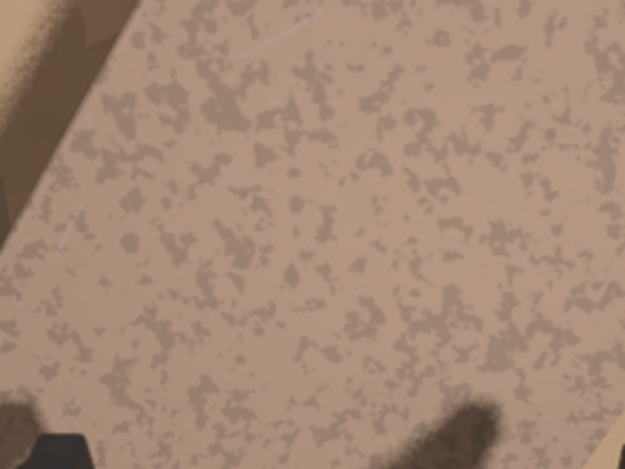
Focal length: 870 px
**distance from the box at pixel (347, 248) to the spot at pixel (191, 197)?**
Best guess: 2.9 centimetres.

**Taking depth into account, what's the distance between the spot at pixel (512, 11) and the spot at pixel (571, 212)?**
Estimated: 3.8 centimetres.

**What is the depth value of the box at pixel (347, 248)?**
I'd say 15.9 centimetres.

